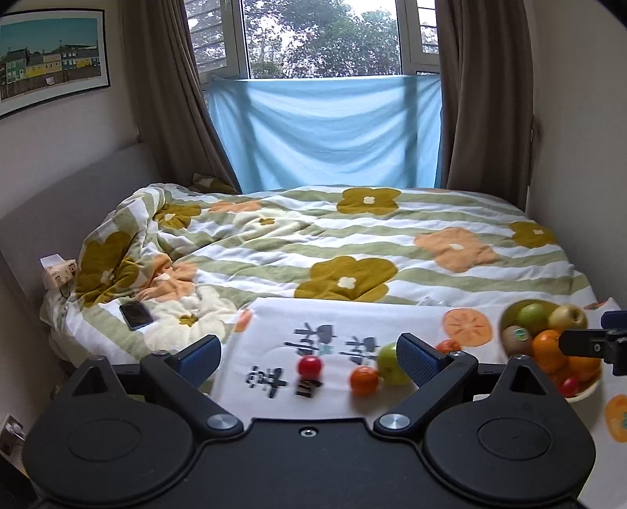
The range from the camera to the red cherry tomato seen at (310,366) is 14 inches.
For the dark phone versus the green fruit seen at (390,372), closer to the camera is the green fruit.
